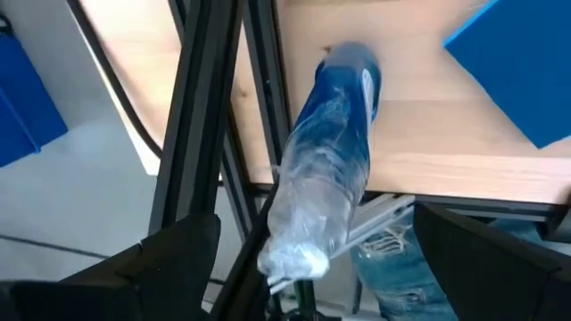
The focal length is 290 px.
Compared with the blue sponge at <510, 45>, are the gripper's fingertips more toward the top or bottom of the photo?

The gripper's fingertips are nearer the bottom of the photo than the blue sponge at <510, 45>.

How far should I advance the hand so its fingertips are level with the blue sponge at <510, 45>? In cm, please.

9.8cm ahead.

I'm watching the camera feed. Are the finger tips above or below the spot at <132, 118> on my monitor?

The finger tips appear below the spot at <132, 118> in the camera image.

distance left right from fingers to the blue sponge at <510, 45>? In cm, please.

My estimate is 13.0cm to the right.

